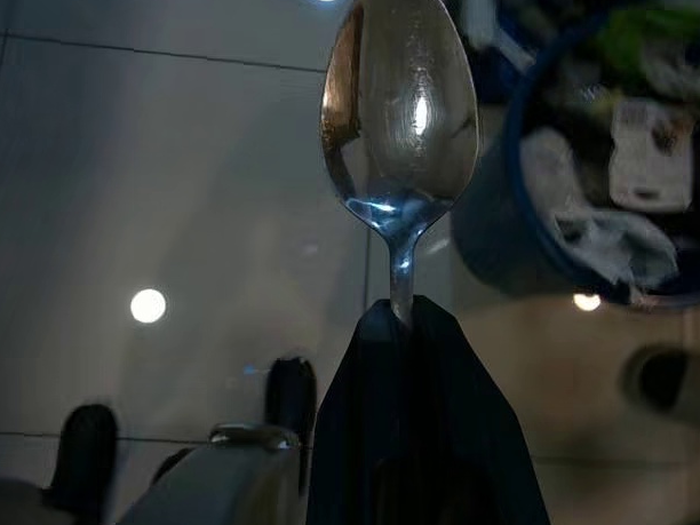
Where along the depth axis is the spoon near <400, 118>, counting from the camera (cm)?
11.4 cm
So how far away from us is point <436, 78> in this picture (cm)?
11.3 cm
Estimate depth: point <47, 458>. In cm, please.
61.6 cm
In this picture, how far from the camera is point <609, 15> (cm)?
43.9 cm
